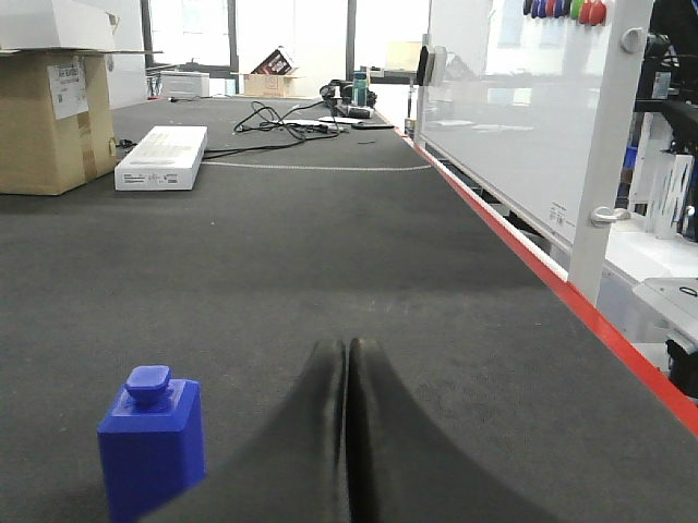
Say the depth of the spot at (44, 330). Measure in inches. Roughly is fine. 21 inches
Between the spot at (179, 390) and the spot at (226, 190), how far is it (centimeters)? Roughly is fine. 80 centimeters
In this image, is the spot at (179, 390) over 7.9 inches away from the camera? Yes
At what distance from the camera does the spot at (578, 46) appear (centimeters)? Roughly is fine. 71 centimeters
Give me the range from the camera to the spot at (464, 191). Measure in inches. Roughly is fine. 45 inches
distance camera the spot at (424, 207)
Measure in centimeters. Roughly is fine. 100 centimeters
